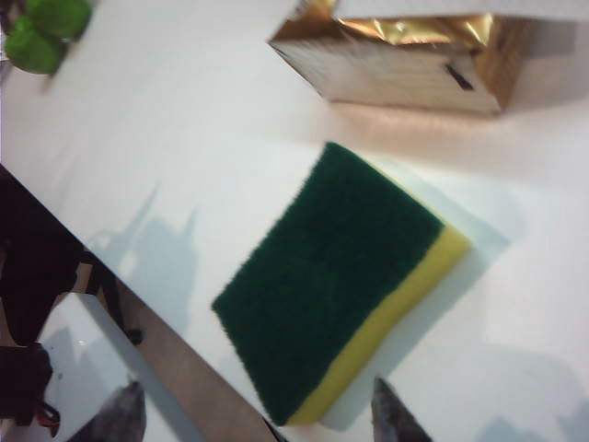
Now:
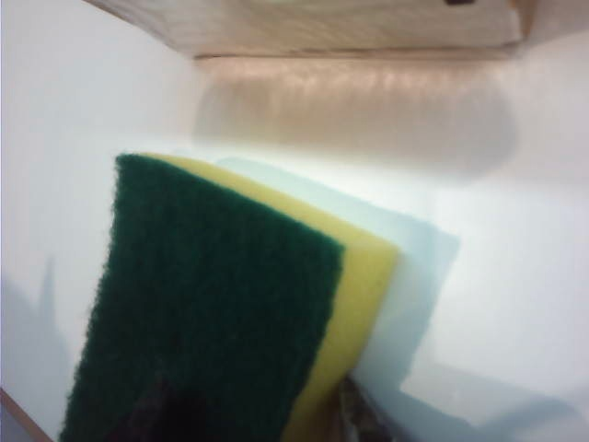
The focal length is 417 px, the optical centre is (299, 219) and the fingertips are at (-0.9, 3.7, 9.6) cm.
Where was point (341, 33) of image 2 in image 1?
[414, 97]
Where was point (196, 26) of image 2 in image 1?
[341, 84]
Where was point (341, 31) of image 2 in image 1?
[414, 96]
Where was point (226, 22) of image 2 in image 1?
[357, 84]
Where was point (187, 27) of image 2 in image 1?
[336, 84]
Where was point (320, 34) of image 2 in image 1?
[403, 97]
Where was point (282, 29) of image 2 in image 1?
[384, 92]
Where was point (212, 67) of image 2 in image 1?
[339, 107]
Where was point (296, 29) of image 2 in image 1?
[391, 93]
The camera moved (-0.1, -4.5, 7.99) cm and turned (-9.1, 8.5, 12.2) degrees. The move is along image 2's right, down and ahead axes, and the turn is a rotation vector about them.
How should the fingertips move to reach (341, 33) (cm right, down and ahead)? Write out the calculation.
Same point in image 1: (414, 97)
Lens distortion: small
With the camera's turn undone = (414, 97) rotated by (9.1, -8.5, -12.2) degrees = (319, 9)
Disparity in y = 9 − 33 = -24 px
Pixels from centre = 9 − 219 = -210 px
Depth = (focal length × move down − pixels from centre × move ahead) / disparity = (417 × (-4.5) − (-210) × 7.99) / (-24) = (-1876.5 − (-1677.9)) / (-24) = -198.6 / (-24) = 8.3 cm
Right of the camera = (x − centre x) × depth / focal length = (341 − 299) × 8.3 / 417 = 0.8 cm
Down from the camera = (y − centre y) × depth / focal length = (33 − 219) × 8.3 / 417 = -3.7 cm
From the fingertips = (right, down, depth) − fingertips = (0.8, -3.7, 8.3) − (-0.9, 3.7, 9.6) = (1.7, -7.4, -1.3) cm
Between the fingers? no
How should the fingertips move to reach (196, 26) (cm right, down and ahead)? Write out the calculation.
Same point in image 1: (341, 84)
Lens distortion: small
With the camera's turn undone = (341, 84) rotated by (9.1, -8.5, -12.2) degrees = (241, 7)
Disparity in x = 241 − 196 = 45 px
Pixels from centre = 241 − 299 = -58 px
Depth = (focal length × move right − pixels from centre × move ahead) / disparity = (417 × (-0.1) − (-58) × 7.99) / 45 = (-41.7 − (-463.42)) / 45 = 421.72 / 45 = 9.4 cm
Right of the camera = (x − centre x) × depth / focal length = (196 − 299) × 9.4 / 417 = -2.3 cm
Down from the camera = (y − centre y) × depth / focal length = (26 − 219) × 9.4 / 417 = -4.4 cm
From the fingertips = (right, down, depth) − fingertips = (-2.3, -4.4, 9.4) − (-0.9, 3.7, 9.6) = (-1.4, -8.1, -0.2) cm
Between the fingers? no
